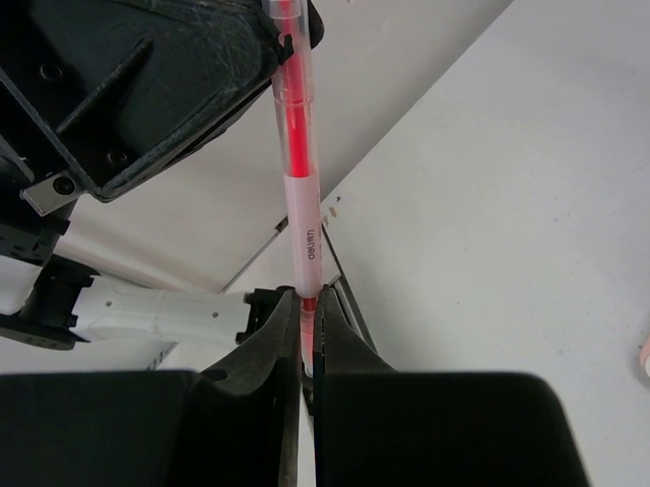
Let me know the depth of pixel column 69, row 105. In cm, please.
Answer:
Around 12.4 cm.
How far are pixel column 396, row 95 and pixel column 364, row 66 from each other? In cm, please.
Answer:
Approximately 7.9 cm.
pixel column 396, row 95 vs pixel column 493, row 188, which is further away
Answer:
That's pixel column 396, row 95.
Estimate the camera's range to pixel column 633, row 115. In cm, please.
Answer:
It's about 38.0 cm away.
